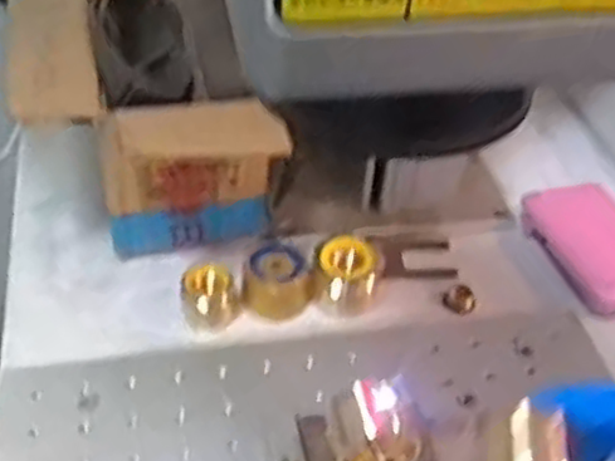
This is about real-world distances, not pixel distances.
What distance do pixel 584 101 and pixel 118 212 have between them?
392 millimetres

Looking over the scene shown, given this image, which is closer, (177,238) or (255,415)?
(255,415)

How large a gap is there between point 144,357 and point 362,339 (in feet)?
0.419

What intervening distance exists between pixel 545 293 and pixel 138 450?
0.900 ft

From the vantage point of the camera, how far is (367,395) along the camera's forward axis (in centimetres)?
41.8

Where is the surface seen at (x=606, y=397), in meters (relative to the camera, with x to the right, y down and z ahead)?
(0.104, 0.058, 0.304)

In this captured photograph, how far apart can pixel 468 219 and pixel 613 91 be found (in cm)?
18.1

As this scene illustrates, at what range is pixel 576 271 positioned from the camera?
56.0 centimetres

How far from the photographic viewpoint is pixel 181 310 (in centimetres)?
52.6

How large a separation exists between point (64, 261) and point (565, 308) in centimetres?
31.9

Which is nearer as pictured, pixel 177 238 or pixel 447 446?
pixel 447 446

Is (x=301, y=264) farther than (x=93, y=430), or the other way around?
(x=301, y=264)

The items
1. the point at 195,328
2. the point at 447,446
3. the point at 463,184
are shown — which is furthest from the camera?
the point at 463,184

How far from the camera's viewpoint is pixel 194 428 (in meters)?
0.463

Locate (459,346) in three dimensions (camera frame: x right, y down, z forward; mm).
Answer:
(90, 68, 514)

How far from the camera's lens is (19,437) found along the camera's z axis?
450 millimetres

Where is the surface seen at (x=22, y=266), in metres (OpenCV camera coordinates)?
(-0.183, 0.023, 0.558)

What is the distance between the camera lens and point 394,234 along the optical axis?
23.24 inches

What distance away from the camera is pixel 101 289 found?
21.27 inches

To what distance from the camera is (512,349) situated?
0.512m

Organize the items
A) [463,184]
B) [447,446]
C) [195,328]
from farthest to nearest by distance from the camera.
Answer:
[463,184] > [195,328] > [447,446]

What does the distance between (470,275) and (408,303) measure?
2.01 inches

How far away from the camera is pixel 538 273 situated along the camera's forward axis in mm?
577
